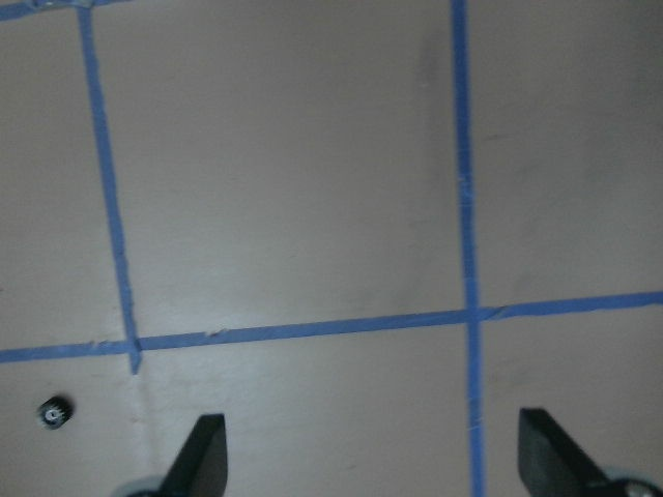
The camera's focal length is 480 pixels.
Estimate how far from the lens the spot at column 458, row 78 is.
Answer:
31.7 centimetres
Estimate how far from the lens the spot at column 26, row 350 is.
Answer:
35.8 centimetres
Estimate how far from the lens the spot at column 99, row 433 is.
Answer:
36.7 centimetres
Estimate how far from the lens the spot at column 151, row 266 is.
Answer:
34.5 centimetres
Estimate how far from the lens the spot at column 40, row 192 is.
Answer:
33.9 centimetres
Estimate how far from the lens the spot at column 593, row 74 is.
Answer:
31.3 centimetres
